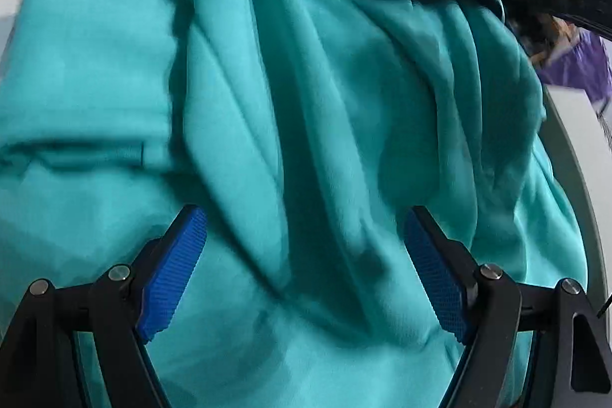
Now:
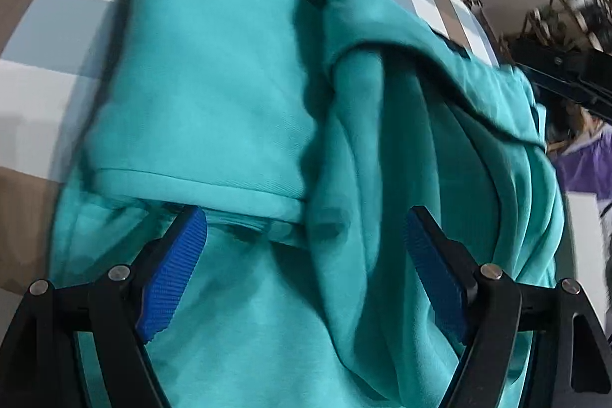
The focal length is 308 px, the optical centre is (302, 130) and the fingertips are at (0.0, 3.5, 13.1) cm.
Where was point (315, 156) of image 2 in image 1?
[181, 71]
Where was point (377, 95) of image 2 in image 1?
out of view
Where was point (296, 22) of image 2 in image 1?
out of view
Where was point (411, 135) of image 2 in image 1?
[286, 24]
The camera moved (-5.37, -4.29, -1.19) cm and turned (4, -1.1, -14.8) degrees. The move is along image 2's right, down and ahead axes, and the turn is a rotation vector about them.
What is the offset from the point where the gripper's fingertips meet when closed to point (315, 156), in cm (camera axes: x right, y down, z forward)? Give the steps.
Match in image 1: (181, 71)
Lens distortion: small
Corrected for the turn = (181, 71) rotated by (-4, 1.1, 14.8) degrees = (205, 66)
Disparity in x = 205 − 315 = -110 px
Pixels from centre = 205 − 302 = -97 px
Depth = (focal length × move right − pixels from centre × move ahead) / disparity = (308 × (-5.37) − (-97) × (-1.19)) / (-110) = (-1653.96 − 115.43) / (-110) = -1769.39 / (-110) = 16.1 cm
Right of the camera = (x − centre x) × depth / focal length = (315 − 302) × 16.1 / 308 = 0.7 cm
Down from the camera = (y − centre y) × depth / focal length = (156 − 130) × 16.1 / 308 = 1.4 cm
Offset = (right, down, depth) − fingertips = (0.7, 1.4, 16.1) − (0.0, 3.5, 13.1) = (0.7, -2.1, 3.0) cm
Is that point where the fingertips would close? no
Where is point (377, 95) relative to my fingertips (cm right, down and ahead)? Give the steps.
Match in image 1: out of view, so can't triangulate
Estimated depth ≈ 15.5 cm
Right of the camera = (x − centre x) × depth / focal length = (377 − 302) × 15.5 / 308 = 3.8 cm
Down from the camera = (y − centre y) × depth / focal length = (95 − 130) × 15.5 / 308 = -1.8 cm
Offset = (right, down, depth) − fingertips = (3.8, -1.8, 15.5) − (0.0, 3.5, 13.1) = (3.8, -5.3, 2.4) cm
Is that point where the fingertips would close? no
